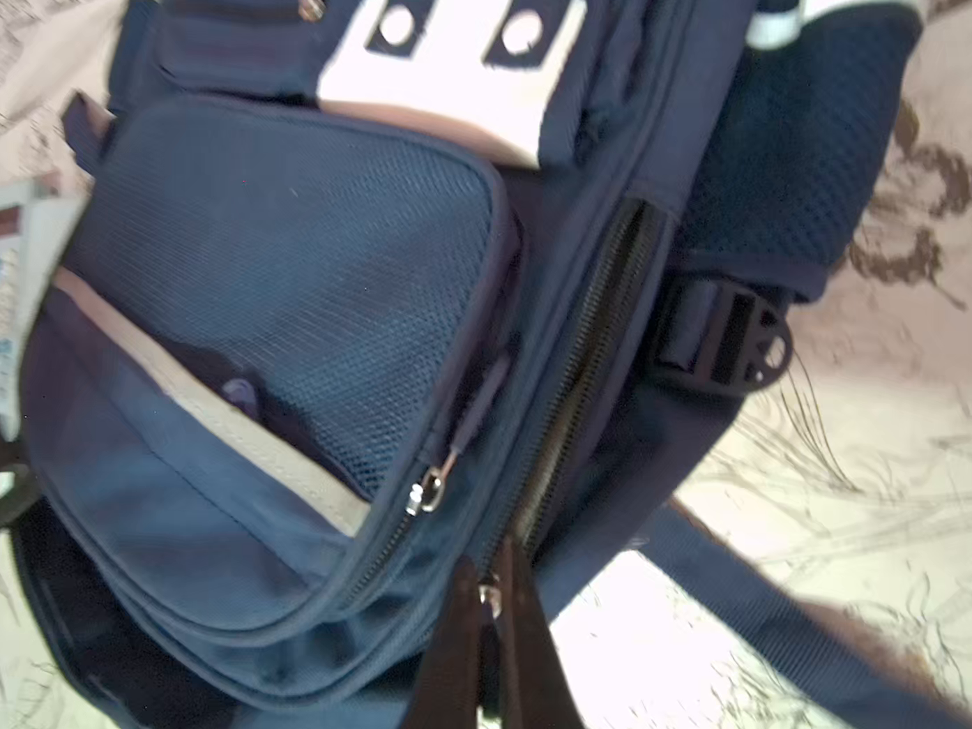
Prompt: How far is it, along the gripper's heading, from the fingertips to the backpack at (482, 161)?
Response: Around 81 millimetres

Prompt: Are the gripper and the backpack aligned to within 30 millimetres? True or false?
Response: False

